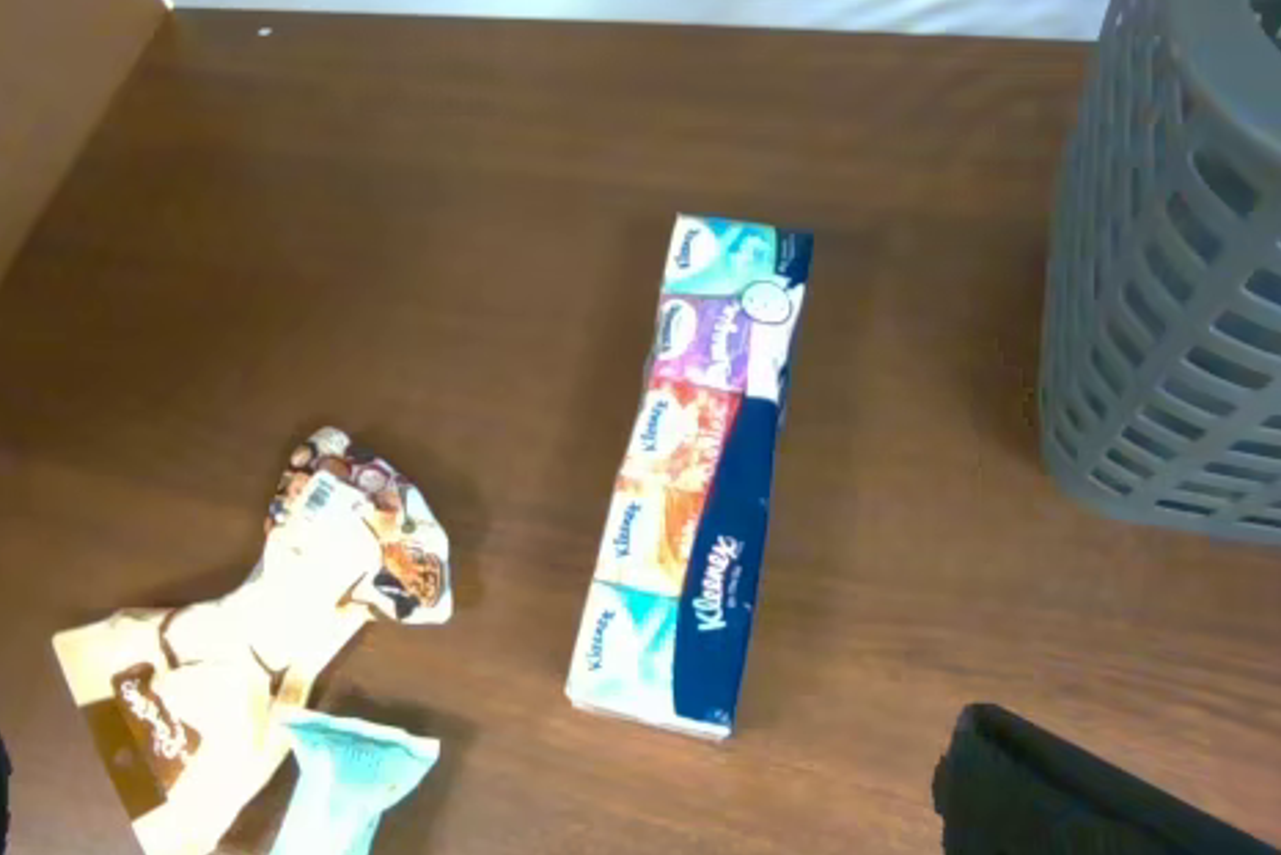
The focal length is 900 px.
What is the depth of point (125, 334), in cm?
61.7
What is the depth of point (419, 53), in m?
0.69
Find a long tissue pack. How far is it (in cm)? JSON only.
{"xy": [655, 674], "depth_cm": 39.1}
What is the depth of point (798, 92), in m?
0.59
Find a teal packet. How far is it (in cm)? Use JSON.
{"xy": [369, 760], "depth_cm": 42.9}
